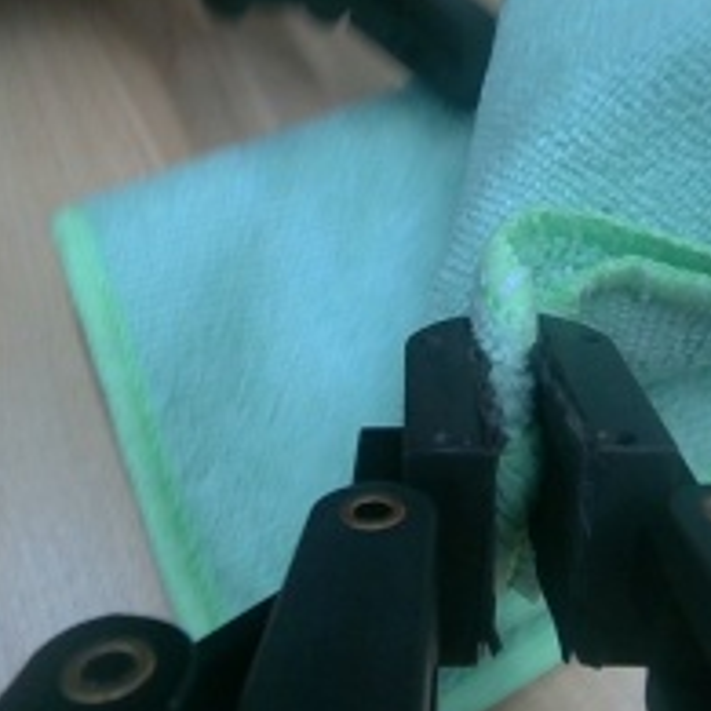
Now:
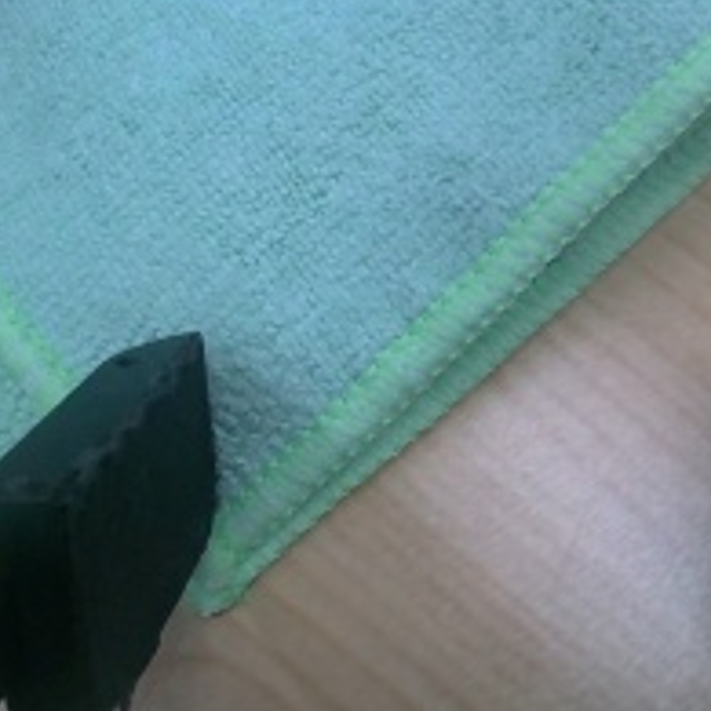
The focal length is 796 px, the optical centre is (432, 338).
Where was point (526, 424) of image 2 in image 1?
out of view
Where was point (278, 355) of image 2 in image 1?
hidden
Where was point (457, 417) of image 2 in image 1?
out of view
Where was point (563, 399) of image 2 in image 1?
out of view
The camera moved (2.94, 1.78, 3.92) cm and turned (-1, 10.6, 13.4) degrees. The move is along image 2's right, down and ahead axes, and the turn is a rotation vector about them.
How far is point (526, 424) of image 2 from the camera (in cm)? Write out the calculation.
Same point in image 1: out of view, so can't triangulate
Estimated depth ≈ 10.9 cm
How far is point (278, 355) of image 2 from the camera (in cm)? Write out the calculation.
Same point in image 1: hidden, so can't triangulate
Estimated depth ≈ 9.3 cm
